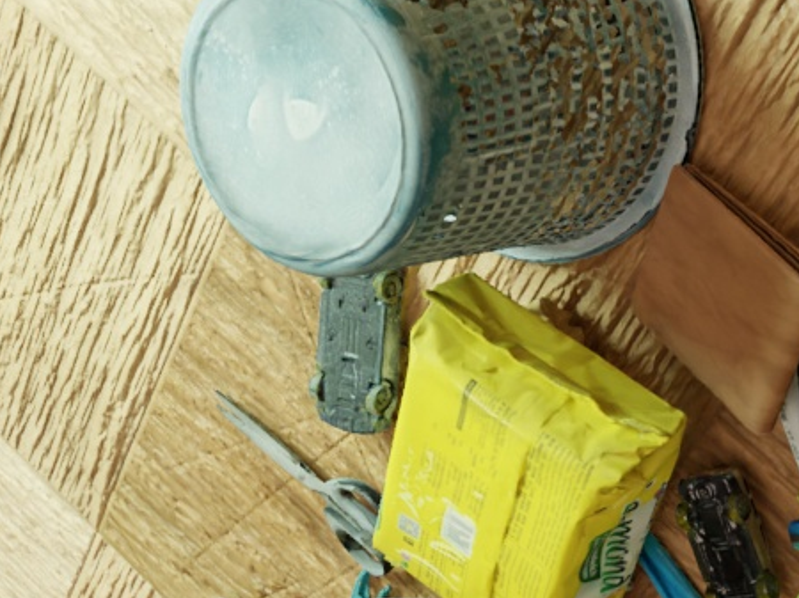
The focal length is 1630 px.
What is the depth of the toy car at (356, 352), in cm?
100.6
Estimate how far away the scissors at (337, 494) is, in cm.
109.0
